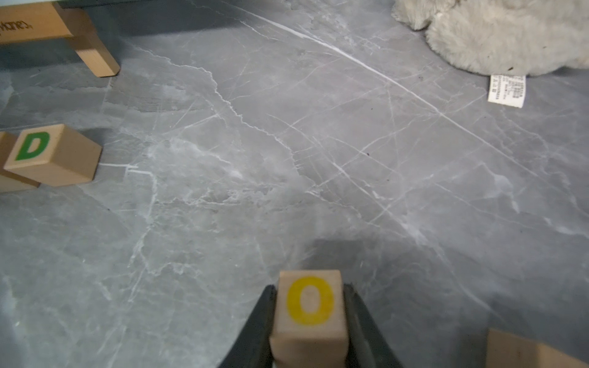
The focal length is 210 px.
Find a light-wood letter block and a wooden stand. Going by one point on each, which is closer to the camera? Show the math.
Light-wood letter block: pixel (309, 340), depth: about 6.9 cm
Wooden stand: pixel (72, 27), depth: about 15.9 cm
Comparison: 6.9 < 15.9
Answer: light-wood letter block
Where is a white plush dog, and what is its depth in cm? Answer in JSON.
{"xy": [512, 37], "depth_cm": 14.2}
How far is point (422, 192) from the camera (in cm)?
14.3
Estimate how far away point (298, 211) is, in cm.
14.2
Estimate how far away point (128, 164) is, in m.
0.163
